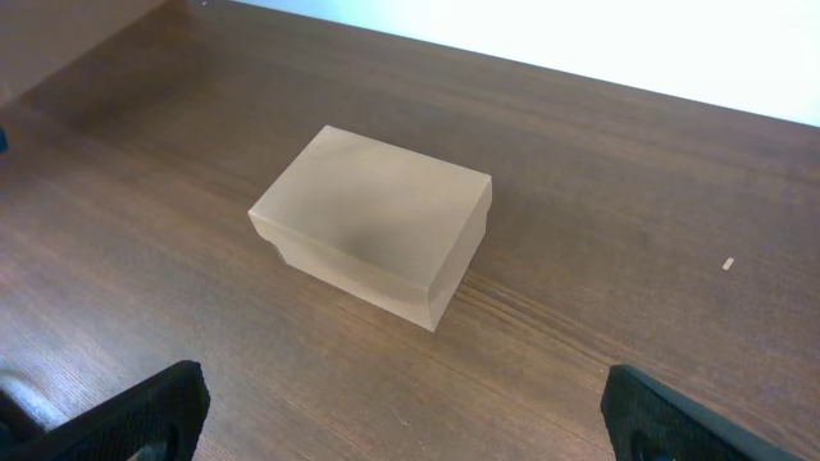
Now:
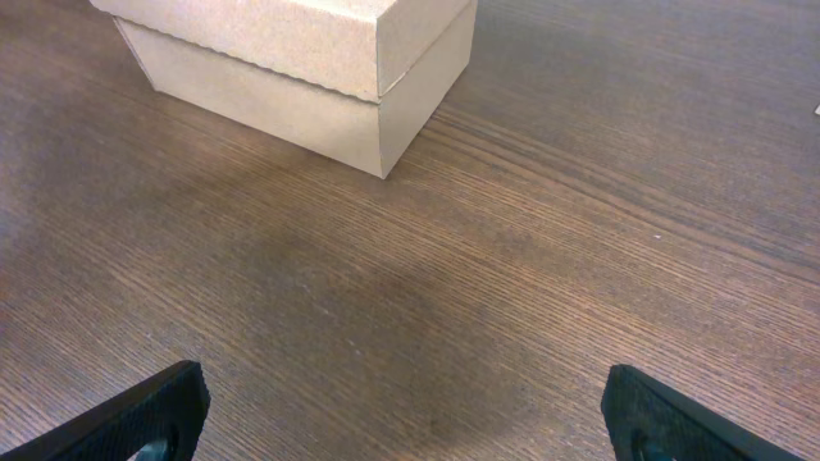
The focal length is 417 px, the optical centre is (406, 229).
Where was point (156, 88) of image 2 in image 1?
[287, 263]
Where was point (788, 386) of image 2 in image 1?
out of view
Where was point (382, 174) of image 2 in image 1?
[432, 329]
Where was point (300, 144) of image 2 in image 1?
[380, 306]
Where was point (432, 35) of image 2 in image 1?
[458, 256]
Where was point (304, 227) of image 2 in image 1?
[388, 367]
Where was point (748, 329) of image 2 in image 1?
hidden
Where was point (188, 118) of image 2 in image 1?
[310, 286]
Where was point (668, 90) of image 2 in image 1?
[621, 251]
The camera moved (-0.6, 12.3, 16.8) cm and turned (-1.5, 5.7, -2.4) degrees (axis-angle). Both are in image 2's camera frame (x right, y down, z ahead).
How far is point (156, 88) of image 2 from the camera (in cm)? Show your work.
Same point in image 1: (287, 263)
Lens distortion: small
Without the rotation = (287, 263) rotated by (1.5, -5.7, 2.4) degrees = (240, 247)
Shift in y = 247 - 88 = 159 px
Pixels from centre = 247 - 229 = 18 px
Depth = (focal length * move down - pixels from centre * move ahead) / shift = (417 * 12.3 - 18 * 16.8) / 159 = (5129.1 - 302.4) / 159 = 4826.7 / 159 = 30.4 cm
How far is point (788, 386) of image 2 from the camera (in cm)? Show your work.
Same point in image 1: out of view, so can't triangulate
Depth ≈ 18.6 cm
